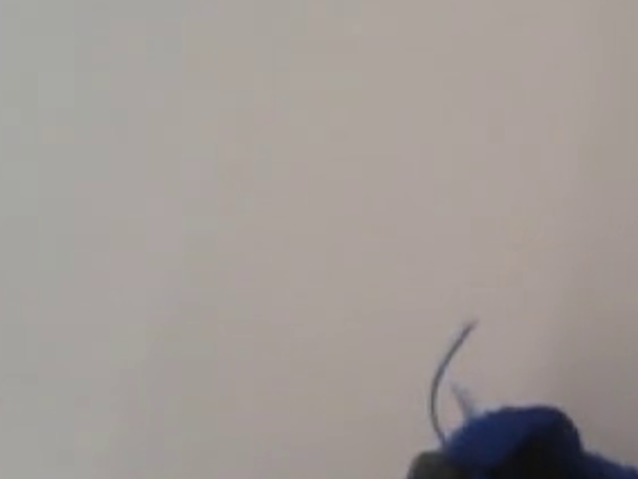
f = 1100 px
1. depth from camera for pixel [153, 259]
179mm.
2. Work out how far pixel [349, 70] is from the camera's viewpoint.
193mm.
3. I need the actual distance from pixel [349, 70] to pixel [484, 288], not the on-screen one.
46mm.
